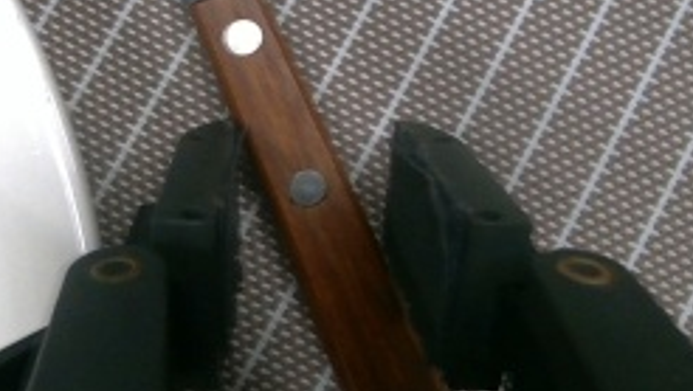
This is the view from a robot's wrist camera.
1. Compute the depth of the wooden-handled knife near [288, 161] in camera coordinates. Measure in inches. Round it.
4
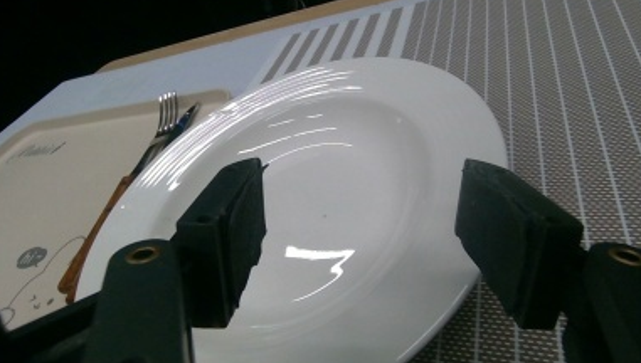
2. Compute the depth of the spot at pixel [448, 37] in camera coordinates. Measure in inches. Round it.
11
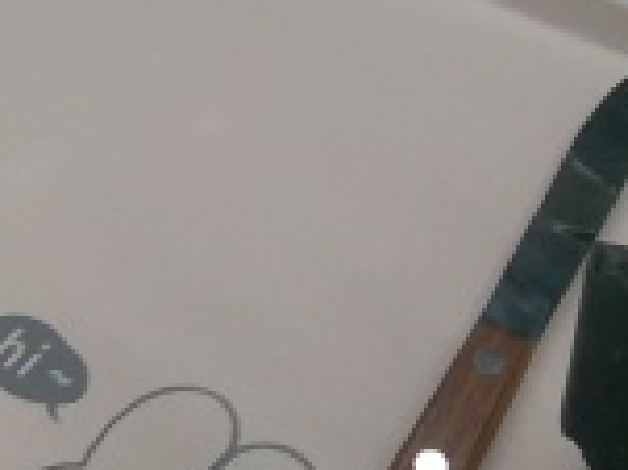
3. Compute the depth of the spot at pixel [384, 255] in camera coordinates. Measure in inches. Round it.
9
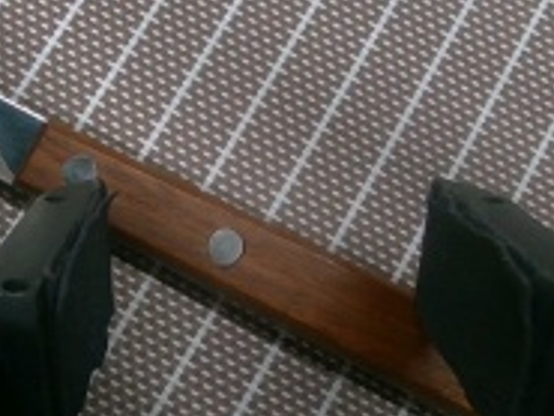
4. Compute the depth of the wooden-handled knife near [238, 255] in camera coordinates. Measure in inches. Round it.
4
